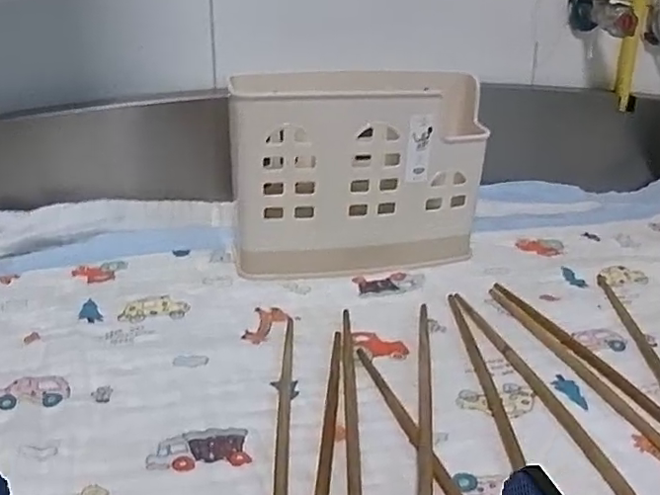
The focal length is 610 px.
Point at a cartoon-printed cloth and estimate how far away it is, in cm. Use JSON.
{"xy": [109, 368], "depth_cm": 37.2}
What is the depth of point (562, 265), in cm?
46.5
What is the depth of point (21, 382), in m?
0.36
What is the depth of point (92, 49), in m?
0.48
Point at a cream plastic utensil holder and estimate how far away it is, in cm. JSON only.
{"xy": [356, 171], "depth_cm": 41.9}
